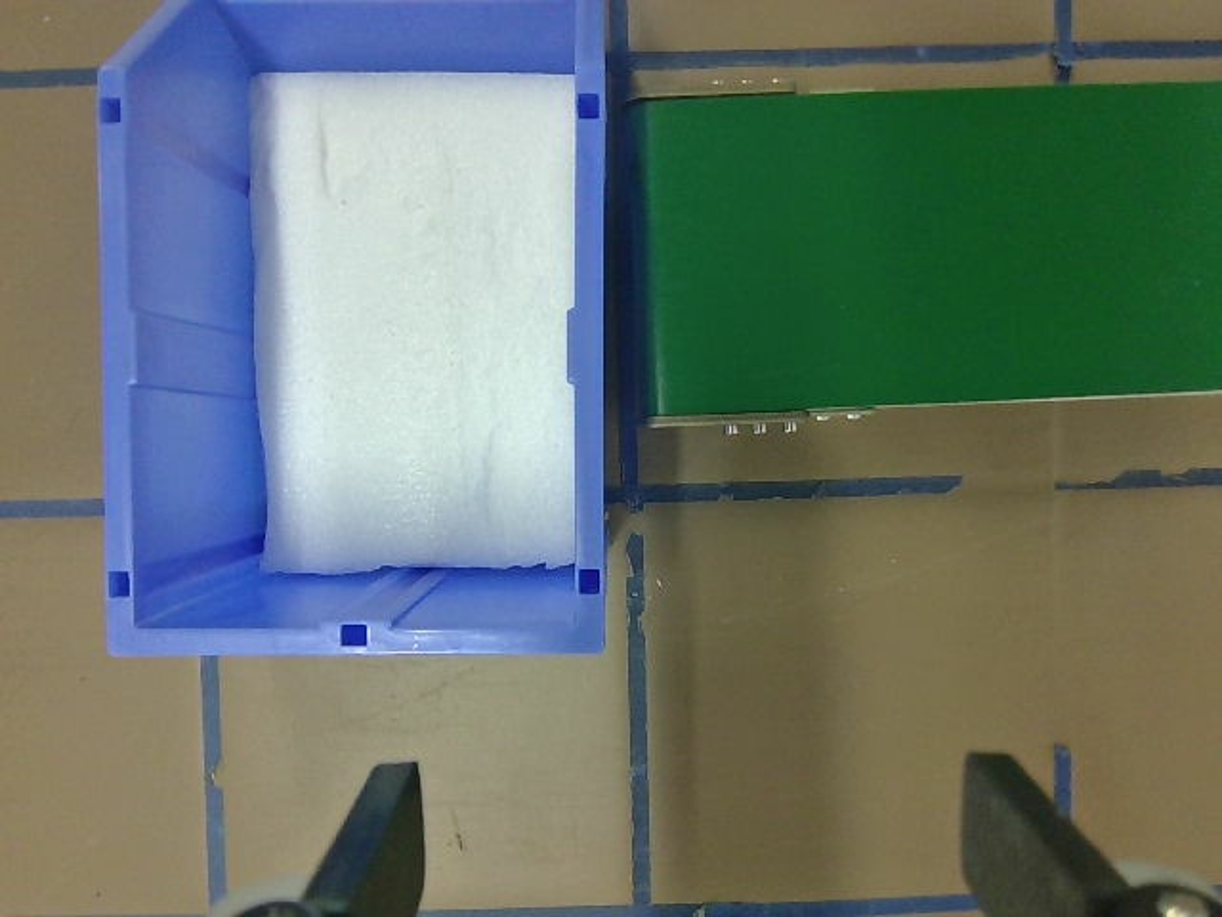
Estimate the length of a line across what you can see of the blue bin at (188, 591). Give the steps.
True size: about 20.0 cm
Edge pixels: (104, 327), (602, 327)
Size in pixels = 602 - 104 = 498 px
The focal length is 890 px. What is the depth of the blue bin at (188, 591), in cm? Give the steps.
Distance from the camera = focal length * true size / size in pixels = 890 * 20.0 / 498 = 35.7 cm
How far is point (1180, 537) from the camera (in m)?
0.498
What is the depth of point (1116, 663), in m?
0.499
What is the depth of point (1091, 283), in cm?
42.0
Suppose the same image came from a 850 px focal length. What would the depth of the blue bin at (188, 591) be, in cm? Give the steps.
Distance from the camera = focal length * true size / size in pixels = 850 * 20.0 / 498 = 34.1 cm
